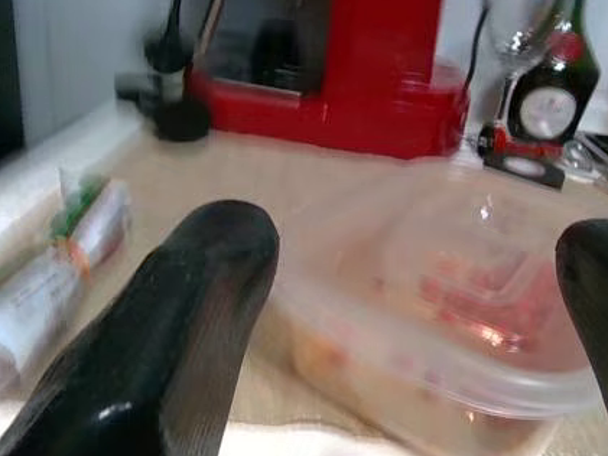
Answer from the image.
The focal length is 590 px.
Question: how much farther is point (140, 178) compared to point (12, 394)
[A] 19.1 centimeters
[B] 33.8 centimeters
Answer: A

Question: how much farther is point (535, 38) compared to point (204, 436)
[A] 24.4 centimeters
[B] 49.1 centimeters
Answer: B

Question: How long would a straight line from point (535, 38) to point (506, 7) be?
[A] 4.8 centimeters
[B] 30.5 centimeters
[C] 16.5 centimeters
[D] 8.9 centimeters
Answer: A

